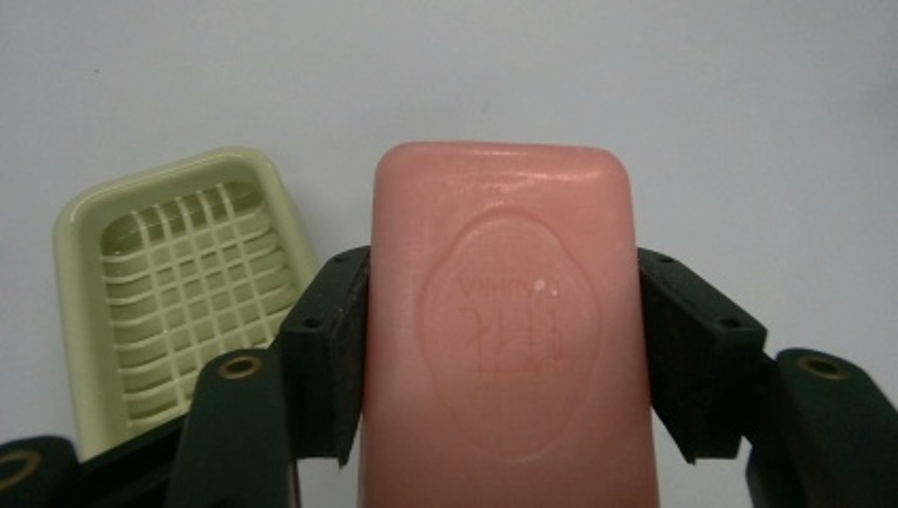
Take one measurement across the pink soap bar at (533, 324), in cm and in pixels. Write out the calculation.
Real size ≈ 4.5 cm
Edge pixels: (369, 324), (640, 324)
Size in the image = 640 - 369 = 271 px
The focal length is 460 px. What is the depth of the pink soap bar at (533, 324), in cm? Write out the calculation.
Distance = focal length * real size / size in the image = 460 * 4.5 / 271 = 7.6 cm
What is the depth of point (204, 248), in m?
0.188
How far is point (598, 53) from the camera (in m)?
0.280
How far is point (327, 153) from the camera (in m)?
0.234
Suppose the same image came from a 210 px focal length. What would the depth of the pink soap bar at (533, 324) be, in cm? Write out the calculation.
Distance = focal length * real size / size in the image = 210 * 4.5 / 271 = 3.5 cm
